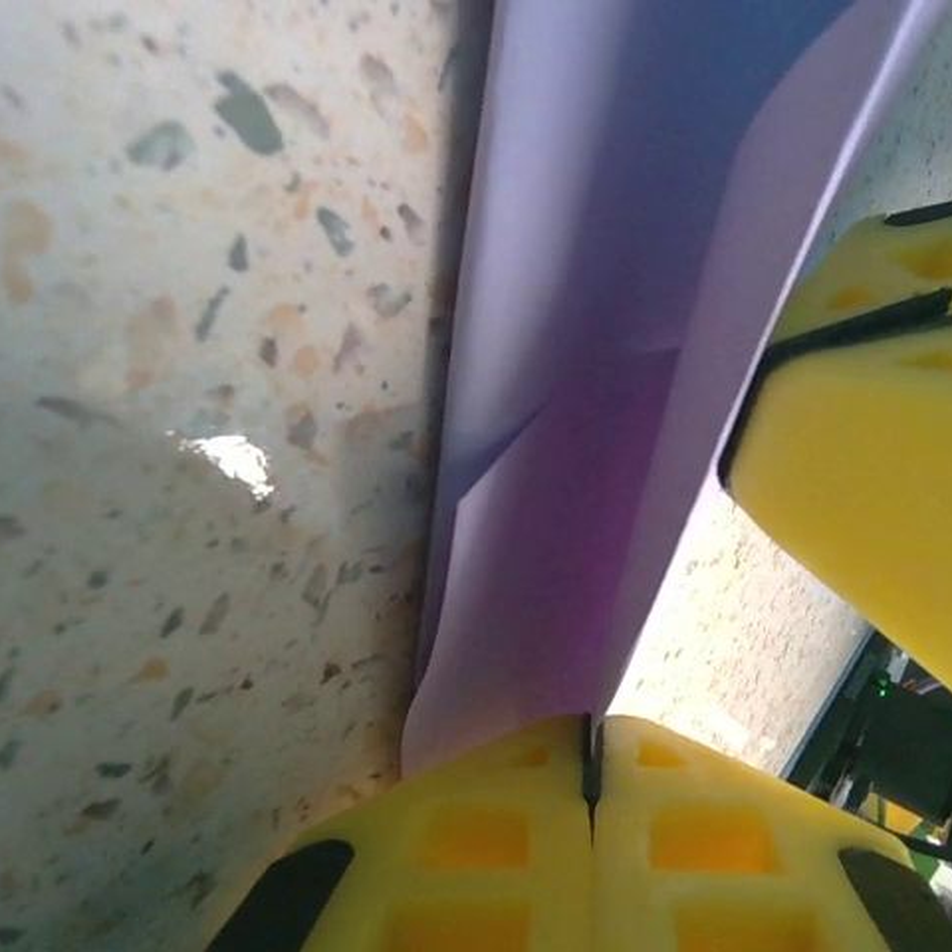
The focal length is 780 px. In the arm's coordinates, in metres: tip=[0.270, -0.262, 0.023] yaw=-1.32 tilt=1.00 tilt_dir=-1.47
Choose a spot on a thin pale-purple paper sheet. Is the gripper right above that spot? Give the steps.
Thin pale-purple paper sheet: at (669, 143)
Where the gripper would land: (502, 706)
Error right in the picture ≈ 0.023 m
Error up in the picture ≈ 0.065 m
Picture right, in the arm's axes = (cos(yaw), sin(yaw)) = (cos(-1.32), sin(-1.32)) = (0.248, -0.969)
Picture up, in the arm's axes = (-sin(yaw), cos(yaw)) = (0.969, 0.248)
Move = error right · picture right + error up · picture up = 0.023 · (0.248, -0.969) + 0.065 · (0.969, 0.248) = (0.069, -0.006) m
New position = tip + move = (0.270, -0.262) + (0.069, -0.006) = (0.339, -0.268) m
Distance to move = √(0.069² + (-0.006)²) = 0.069 m
Lined up (within 0.02 m)? 0.069 ≥ 0.02, so no
